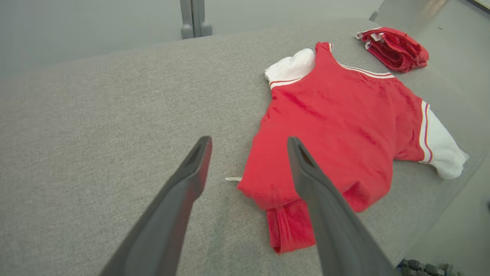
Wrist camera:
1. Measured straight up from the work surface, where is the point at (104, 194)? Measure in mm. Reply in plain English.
It's 0 millimetres up.
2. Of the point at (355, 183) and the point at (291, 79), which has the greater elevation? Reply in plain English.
It's the point at (355, 183).
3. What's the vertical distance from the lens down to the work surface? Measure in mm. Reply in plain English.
The camera is at 223 millimetres.
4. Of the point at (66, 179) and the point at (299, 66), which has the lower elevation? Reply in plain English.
It's the point at (66, 179).
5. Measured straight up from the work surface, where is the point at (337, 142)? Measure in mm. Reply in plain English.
It's 29 millimetres up.
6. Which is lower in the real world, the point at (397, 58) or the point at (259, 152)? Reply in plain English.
It's the point at (397, 58).
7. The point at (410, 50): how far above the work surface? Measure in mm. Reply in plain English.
Its height is 42 millimetres.
